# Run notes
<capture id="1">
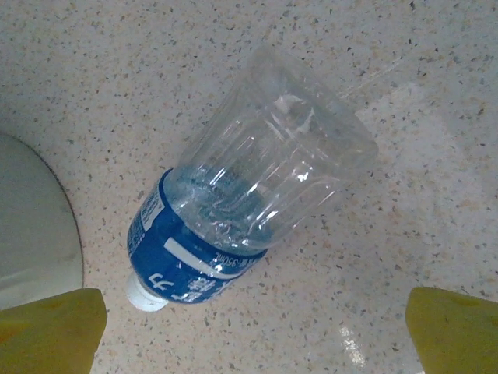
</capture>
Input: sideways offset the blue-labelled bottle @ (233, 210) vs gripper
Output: 0.8 cm left
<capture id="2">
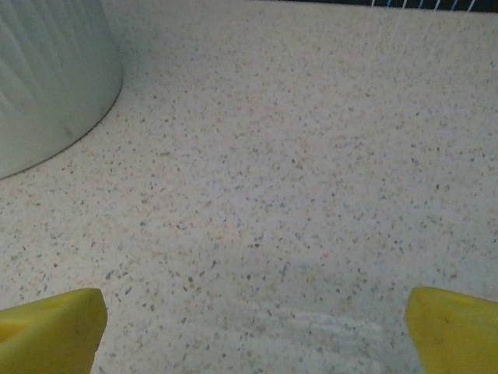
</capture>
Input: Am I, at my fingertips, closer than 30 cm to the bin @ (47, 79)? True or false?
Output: true
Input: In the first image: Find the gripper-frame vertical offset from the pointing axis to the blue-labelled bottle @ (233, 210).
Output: 1.2 cm up
